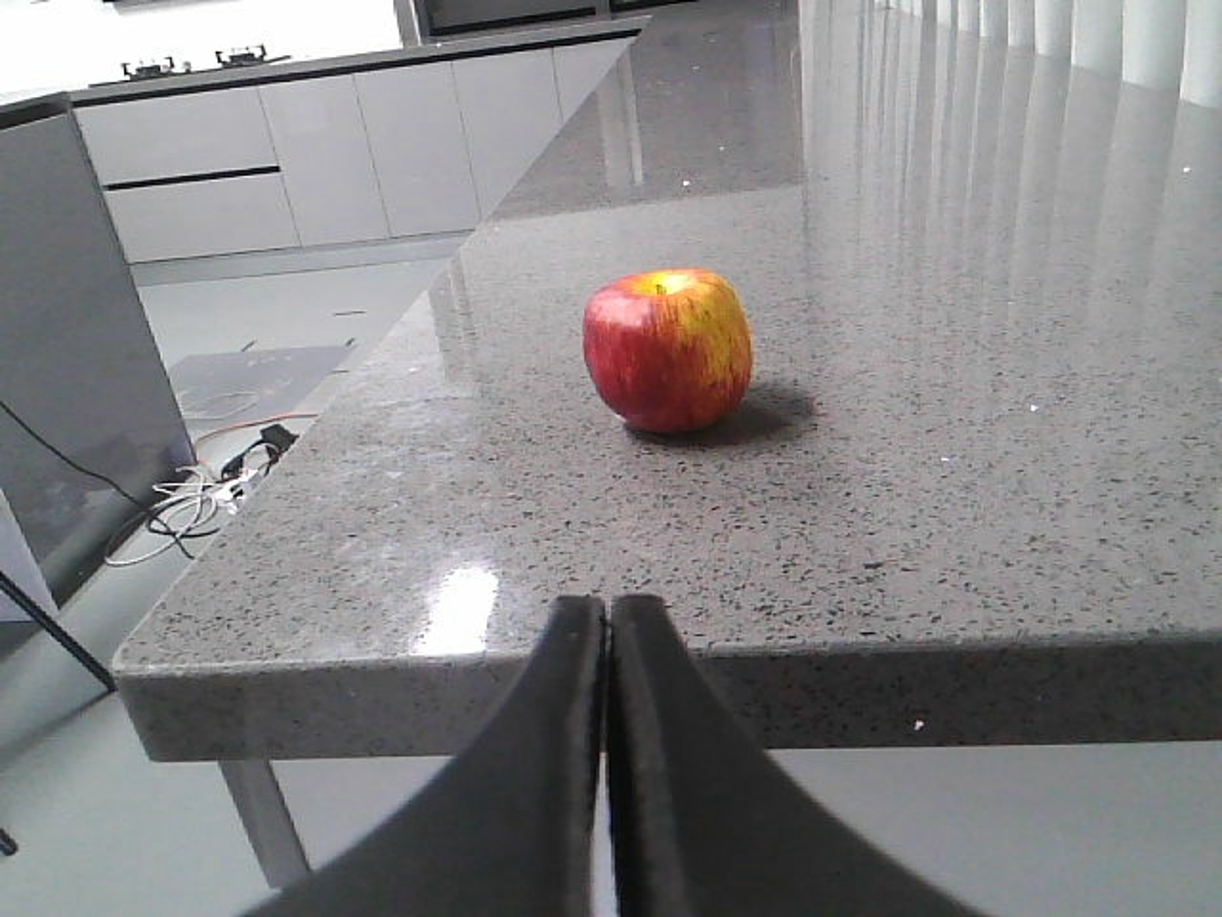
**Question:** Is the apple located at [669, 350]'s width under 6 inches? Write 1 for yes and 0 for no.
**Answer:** 1

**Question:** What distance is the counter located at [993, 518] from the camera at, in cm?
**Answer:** It's roughly 31.5 centimetres from the lens.

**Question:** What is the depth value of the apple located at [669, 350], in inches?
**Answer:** Looks like 14.5 inches.

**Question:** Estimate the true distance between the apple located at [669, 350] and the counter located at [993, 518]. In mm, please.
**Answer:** roughly 132 millimetres

